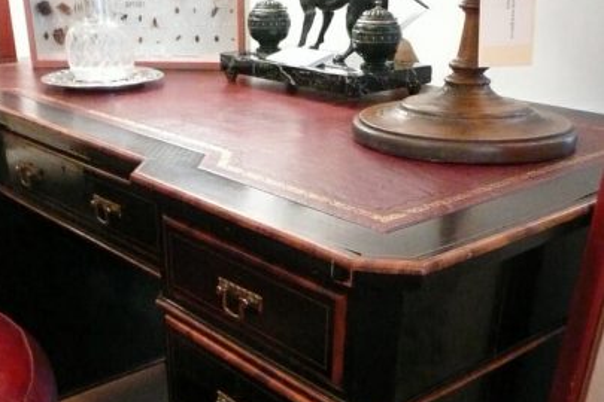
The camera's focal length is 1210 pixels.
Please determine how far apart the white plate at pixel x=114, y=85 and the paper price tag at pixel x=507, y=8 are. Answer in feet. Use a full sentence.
Going straight from the white plate at pixel x=114, y=85 to the paper price tag at pixel x=507, y=8 covers 2.5 ft.

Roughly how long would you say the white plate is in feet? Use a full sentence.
Along its longest axis, the white plate measures 0.7 ft.

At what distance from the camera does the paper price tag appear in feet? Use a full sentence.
Seen from the camera, the paper price tag lies at a depth of 5.2 ft.

